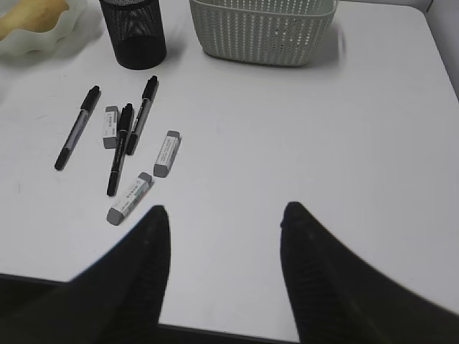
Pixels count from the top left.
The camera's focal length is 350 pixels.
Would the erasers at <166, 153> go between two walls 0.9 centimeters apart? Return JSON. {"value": false}
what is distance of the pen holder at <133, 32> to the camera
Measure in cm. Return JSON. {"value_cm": 45.6}
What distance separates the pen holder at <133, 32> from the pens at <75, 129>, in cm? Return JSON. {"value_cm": 14.4}
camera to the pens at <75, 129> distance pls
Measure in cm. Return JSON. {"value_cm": 42.4}
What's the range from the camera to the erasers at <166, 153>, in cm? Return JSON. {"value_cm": 39.8}
